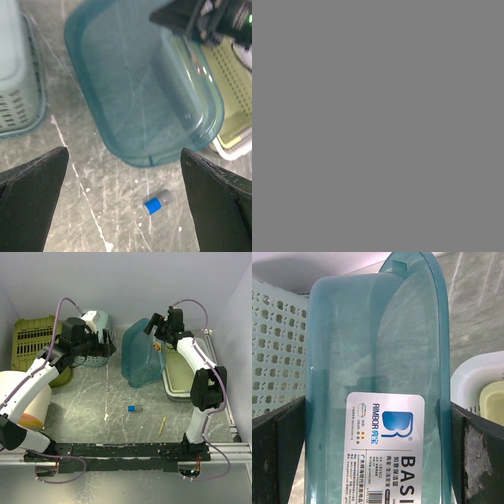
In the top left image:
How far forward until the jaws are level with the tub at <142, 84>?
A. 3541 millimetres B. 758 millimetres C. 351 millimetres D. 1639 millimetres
C
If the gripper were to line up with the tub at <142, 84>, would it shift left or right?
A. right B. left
A
